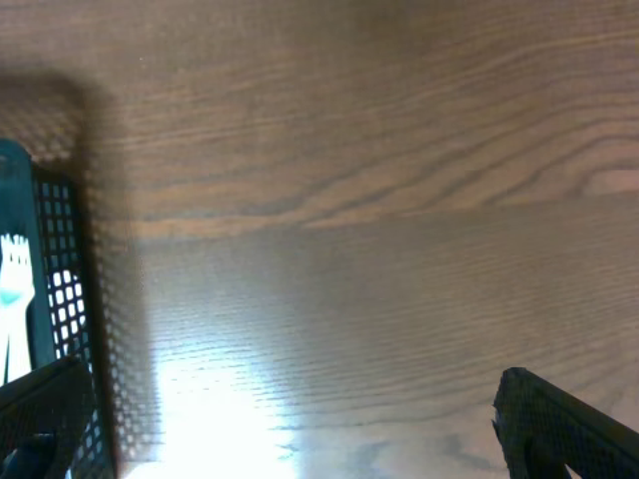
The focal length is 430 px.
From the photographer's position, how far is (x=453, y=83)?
344 mm

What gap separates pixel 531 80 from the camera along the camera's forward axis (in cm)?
34.7

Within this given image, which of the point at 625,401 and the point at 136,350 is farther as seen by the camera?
the point at 625,401

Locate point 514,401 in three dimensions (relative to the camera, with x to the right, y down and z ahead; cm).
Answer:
(4.0, 3.3, 9.1)

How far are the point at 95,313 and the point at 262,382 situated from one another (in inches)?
5.80

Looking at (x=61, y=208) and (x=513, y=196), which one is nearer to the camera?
(x=61, y=208)

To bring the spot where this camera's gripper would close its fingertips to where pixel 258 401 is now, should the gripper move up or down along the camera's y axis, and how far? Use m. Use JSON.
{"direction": "down", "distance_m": 0.098}

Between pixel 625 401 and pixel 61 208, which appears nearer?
pixel 61 208

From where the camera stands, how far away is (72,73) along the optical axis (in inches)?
12.86

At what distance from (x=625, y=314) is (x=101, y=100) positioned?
1.484 feet

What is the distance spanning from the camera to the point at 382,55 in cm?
33.9

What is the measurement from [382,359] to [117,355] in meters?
0.21

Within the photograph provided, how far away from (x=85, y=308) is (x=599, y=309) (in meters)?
0.41

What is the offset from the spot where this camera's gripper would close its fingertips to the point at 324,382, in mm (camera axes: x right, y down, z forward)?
(10, 82, 257)

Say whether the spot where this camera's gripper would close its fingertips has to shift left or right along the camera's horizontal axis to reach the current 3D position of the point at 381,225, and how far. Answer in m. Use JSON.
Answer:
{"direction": "right", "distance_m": 0.055}

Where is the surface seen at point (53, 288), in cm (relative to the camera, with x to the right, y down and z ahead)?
(-17.7, 3.3, 27.6)

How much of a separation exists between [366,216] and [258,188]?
88 mm

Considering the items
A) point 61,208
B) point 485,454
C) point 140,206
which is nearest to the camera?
point 61,208

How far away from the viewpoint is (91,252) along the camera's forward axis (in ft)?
1.10

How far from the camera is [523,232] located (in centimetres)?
35.4

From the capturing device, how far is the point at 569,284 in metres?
0.36

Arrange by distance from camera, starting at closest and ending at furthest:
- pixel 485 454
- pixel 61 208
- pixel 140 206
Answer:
pixel 61 208 → pixel 140 206 → pixel 485 454

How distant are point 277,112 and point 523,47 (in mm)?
199

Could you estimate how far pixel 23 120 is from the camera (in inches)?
12.85

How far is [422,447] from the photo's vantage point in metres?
0.36

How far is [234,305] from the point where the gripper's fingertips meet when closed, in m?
0.26

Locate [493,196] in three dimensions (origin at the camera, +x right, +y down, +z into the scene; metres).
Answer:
(0.137, -0.034, 0.351)
